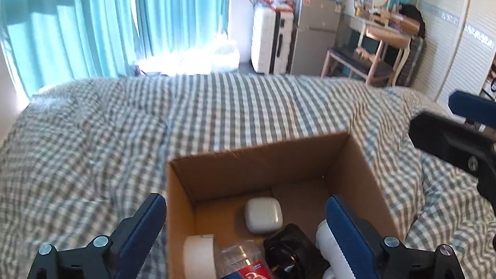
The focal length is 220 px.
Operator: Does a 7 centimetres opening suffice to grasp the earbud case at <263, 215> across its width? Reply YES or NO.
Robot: YES.
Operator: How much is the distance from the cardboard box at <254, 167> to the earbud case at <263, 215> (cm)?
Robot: 6.6 centimetres.
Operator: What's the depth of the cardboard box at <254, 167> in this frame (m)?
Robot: 0.260 metres.
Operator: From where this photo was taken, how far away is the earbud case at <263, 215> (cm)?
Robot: 26.9 centimetres.
